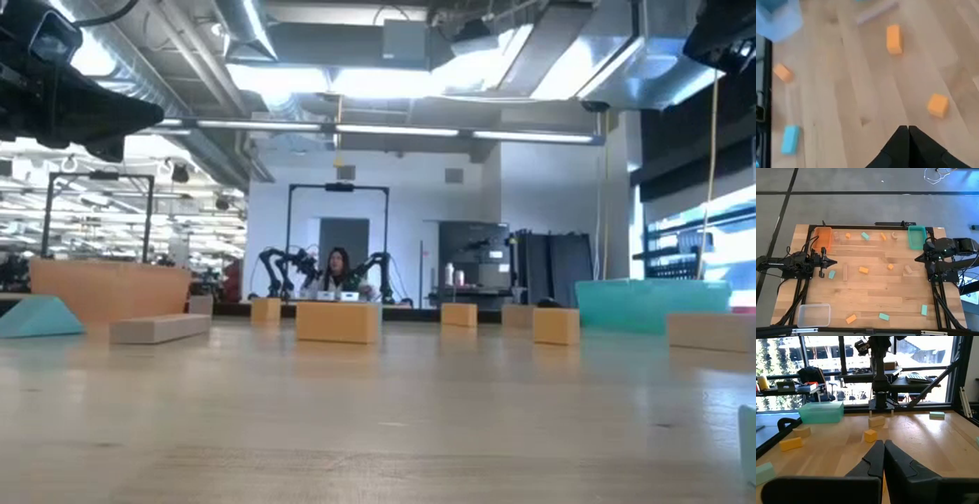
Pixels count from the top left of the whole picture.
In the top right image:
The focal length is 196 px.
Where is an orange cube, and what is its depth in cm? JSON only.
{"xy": [937, 106], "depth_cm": 34.5}
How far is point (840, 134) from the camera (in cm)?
41.5
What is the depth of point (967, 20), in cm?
42.7
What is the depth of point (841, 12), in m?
0.565
